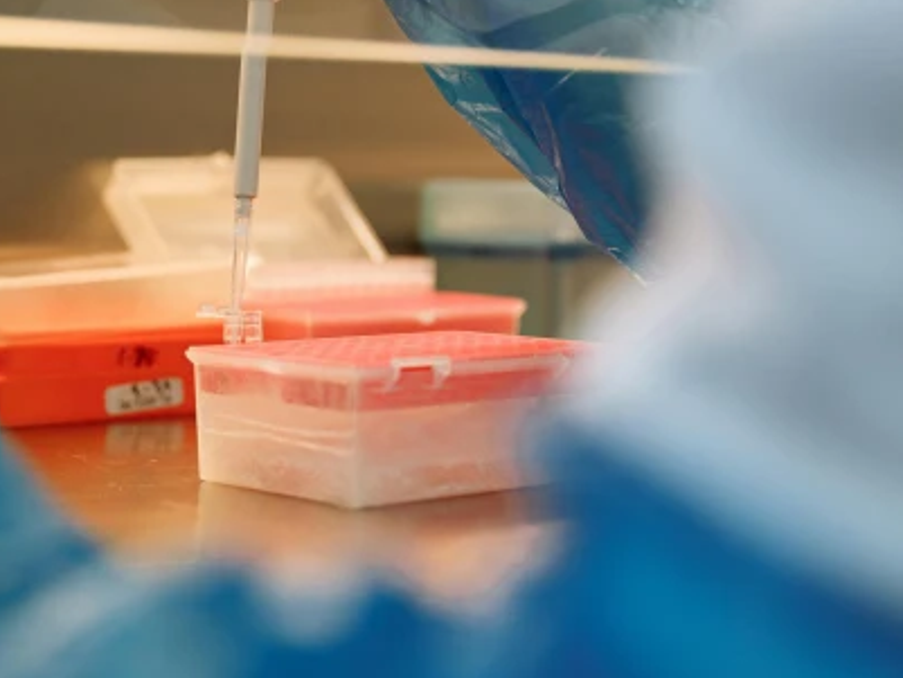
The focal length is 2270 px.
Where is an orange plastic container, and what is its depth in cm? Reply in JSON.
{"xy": [91, 377], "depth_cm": 85.0}
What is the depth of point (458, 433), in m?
0.726
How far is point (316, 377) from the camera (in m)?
0.707
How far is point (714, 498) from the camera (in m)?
0.410
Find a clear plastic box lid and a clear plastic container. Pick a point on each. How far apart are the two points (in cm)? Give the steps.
Clear plastic box lid: at (388, 368), depth ≈ 69.9 cm
Clear plastic container: at (374, 415), depth ≈ 70.4 cm
Offset across the image ≈ 1.5 cm
Depth offset = 70.4 - 69.9 = 0.5 cm
Distance = sqrt(offset across the image^2 + depth offset^2) = sqrt(1.5^2 + 0.5^2) = 1.6 cm
